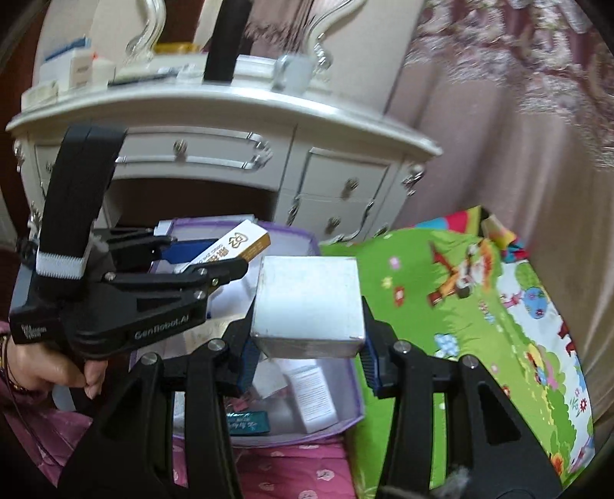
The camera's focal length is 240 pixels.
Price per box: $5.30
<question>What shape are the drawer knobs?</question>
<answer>The drawer knobs are round.</answer>
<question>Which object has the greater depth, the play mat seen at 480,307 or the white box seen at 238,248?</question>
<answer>play mat</answer>
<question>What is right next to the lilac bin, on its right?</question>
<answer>a green cartoon-print cloth</answer>
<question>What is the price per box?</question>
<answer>The price per box is $5.30.</answer>
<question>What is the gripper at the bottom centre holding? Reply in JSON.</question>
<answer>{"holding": "white box"}</answer>
